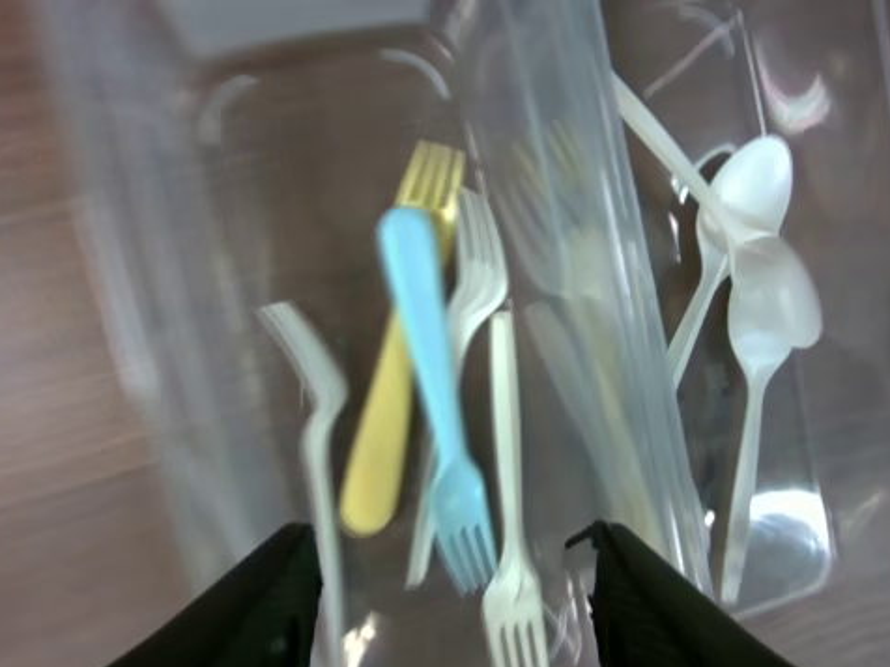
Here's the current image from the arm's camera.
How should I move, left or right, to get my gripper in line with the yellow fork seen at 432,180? left
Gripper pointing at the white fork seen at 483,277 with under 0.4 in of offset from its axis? No
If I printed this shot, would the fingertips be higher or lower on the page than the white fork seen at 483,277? Lower
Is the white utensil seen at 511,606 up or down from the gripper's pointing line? down
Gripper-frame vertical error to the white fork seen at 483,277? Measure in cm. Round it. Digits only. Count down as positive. 2
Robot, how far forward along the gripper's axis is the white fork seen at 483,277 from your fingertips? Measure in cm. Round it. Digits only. 18
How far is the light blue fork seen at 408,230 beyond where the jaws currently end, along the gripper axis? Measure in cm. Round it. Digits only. 17
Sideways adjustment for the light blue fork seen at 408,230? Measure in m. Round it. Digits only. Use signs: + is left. 0.02
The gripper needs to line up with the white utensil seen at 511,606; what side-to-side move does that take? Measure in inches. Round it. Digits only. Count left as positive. -1
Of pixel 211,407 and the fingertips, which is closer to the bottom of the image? The fingertips
